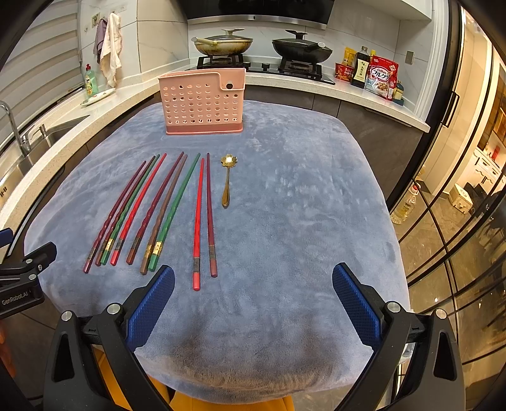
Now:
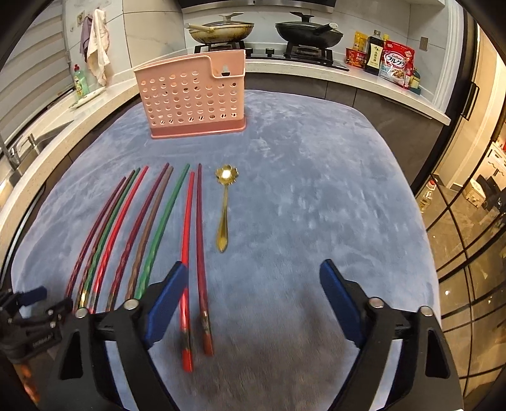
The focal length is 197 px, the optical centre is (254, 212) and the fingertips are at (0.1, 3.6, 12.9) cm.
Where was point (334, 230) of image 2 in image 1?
[306, 199]
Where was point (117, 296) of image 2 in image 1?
[142, 239]
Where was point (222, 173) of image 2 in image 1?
[225, 160]
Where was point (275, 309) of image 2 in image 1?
[263, 246]
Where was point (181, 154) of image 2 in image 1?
[192, 146]
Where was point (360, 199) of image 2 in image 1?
[329, 181]
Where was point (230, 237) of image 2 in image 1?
[231, 199]
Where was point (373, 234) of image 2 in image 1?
[337, 204]
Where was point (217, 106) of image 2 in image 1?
[222, 112]
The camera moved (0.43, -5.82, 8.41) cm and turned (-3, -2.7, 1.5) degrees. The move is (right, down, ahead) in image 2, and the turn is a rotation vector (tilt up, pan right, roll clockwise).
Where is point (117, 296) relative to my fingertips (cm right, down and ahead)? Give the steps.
In image 1: (142, 239)
Lens distortion: too large to triangulate
Depth by eye ≈ 15.3 cm
Right of the camera ≈ -14.1 cm
Down from the camera ≈ 8.7 cm
Offset = (right, down, depth) - fingertips = (-14.1, 8.7, 15.3) - (0.1, 3.6, 12.9) = (-14.2, 5.1, 2.4) cm
Between the fingers? no
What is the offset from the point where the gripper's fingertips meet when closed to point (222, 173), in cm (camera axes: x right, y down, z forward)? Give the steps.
In image 1: (225, 160)
Lens distortion: too large to triangulate
Depth by eye ≈ 24.8 cm
Right of the camera = (x - centre x) · depth / focal length = (222 - 254) · 24.8 / 197 = -4.0 cm
Down from the camera = (y - centre y) · depth / focal length = (173 - 212) · 24.8 / 197 = -4.9 cm
Offset = (right, down, depth) - fingertips = (-4.0, -4.9, 24.8) - (0.1, 3.6, 12.9) = (-4.1, -8.5, 11.9) cm
Between the fingers? no
